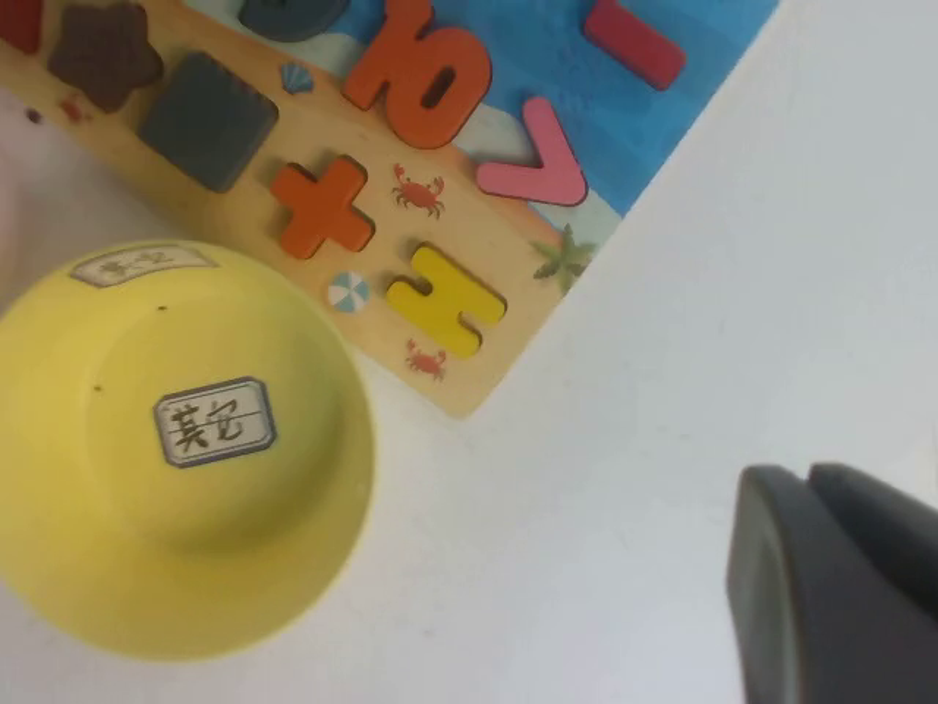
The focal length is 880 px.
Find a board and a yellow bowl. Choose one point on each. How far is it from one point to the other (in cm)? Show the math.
Board: pixel (437, 242), depth ≈ 29.6 cm
Yellow bowl: pixel (186, 439), depth ≈ 30.2 cm
Gap in the image plane ≈ 10.8 cm
Depth gap = 30.2 - 29.6 = 0.6 cm
Distance = sqrt(gap in the image plane^2 + depth gap^2) = sqrt(10.8^2 + 0.6^2) = 10.8 cm
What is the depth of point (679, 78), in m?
0.291
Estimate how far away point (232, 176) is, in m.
0.297
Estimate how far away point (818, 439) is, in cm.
29.6
